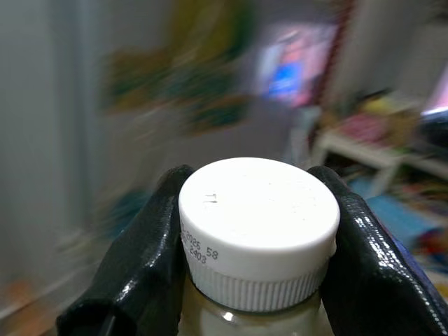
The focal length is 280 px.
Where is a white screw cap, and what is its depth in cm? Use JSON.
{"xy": [259, 211], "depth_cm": 6.2}
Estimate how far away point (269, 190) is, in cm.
6.8
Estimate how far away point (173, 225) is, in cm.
6.5
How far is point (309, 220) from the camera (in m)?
0.060
